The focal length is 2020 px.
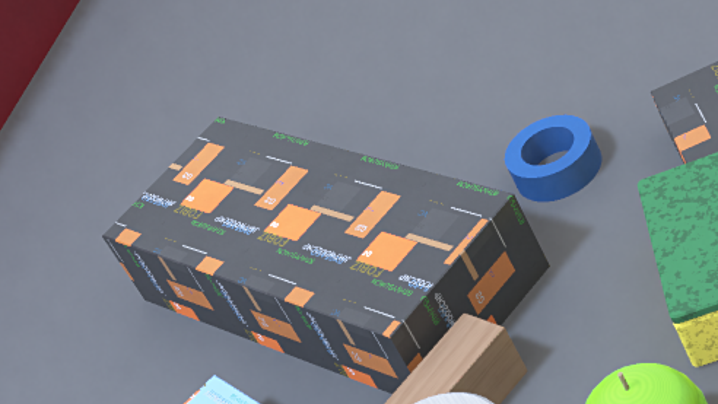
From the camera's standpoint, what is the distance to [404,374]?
1036mm

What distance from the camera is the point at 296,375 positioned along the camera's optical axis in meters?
1.112

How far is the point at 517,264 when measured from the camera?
1.071m

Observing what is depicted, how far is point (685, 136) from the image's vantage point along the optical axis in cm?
107.7

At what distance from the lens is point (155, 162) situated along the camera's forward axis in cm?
132.8

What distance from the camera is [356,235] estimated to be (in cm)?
108.6

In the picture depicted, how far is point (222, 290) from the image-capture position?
44.15 inches

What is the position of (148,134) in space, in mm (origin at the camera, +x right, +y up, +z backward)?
(-142, 45, -1356)

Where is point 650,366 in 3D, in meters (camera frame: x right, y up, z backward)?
(0.134, -0.076, -0.931)

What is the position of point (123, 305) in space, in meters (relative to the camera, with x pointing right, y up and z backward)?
(-0.143, -0.063, -1.226)

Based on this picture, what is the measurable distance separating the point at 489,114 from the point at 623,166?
11.7cm

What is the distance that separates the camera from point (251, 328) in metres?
1.135

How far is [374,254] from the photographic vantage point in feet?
3.502
